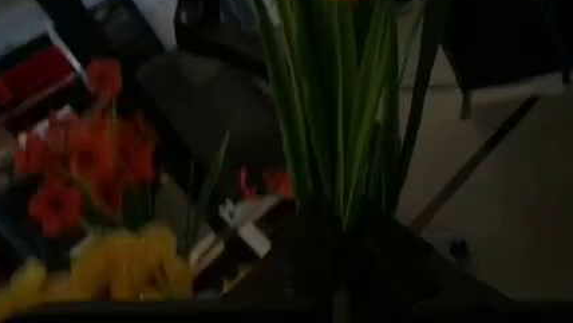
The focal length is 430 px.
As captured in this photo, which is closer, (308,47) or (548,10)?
(308,47)

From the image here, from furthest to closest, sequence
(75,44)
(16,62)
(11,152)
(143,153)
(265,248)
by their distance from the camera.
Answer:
1. (16,62)
2. (11,152)
3. (265,248)
4. (75,44)
5. (143,153)

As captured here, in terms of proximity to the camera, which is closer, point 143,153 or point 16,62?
point 143,153

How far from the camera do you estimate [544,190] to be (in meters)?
1.563

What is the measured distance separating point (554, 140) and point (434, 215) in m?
0.594

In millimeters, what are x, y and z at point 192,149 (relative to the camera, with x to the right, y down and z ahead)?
(-126, -17, 591)

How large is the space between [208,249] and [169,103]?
0.263 m

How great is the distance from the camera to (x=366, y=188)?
9.7 centimetres

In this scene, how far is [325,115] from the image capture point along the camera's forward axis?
0.313 feet

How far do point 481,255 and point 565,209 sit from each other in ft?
1.067

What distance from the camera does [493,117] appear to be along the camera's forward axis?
2.153 m

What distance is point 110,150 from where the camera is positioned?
0.316 m

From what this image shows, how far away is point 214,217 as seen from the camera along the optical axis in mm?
624

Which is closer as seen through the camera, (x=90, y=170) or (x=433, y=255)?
(x=433, y=255)

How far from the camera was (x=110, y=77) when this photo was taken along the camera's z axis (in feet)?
1.201

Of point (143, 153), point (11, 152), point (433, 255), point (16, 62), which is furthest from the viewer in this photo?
point (16, 62)

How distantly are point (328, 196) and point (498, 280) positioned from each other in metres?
1.496

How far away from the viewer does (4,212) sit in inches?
89.01

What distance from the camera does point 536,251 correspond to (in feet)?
4.537

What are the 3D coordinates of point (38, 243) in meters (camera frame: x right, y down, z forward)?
(-1.363, 0.446, 2.463)

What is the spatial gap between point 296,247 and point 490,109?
2.428 m

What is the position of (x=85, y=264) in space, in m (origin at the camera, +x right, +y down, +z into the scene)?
(-0.084, 0.043, 0.187)

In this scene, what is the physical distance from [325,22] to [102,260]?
150 mm
